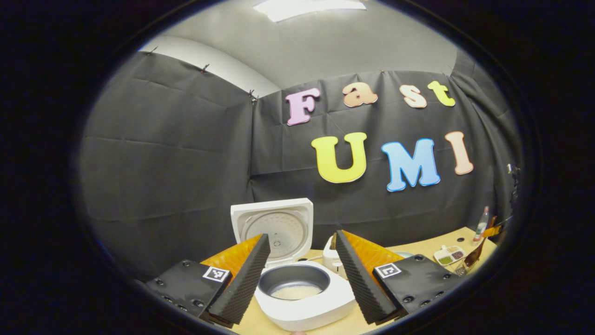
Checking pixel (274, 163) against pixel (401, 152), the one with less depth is pixel (401, 152).
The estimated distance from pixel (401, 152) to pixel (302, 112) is 77 centimetres.
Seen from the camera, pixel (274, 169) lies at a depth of 107 centimetres.
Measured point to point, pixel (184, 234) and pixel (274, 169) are 80 centimetres apart.
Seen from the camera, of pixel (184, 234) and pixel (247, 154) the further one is pixel (247, 154).
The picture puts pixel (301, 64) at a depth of 210 centimetres.
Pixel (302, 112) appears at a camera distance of 106 centimetres.
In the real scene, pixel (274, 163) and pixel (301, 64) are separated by 238 centimetres, point to point.
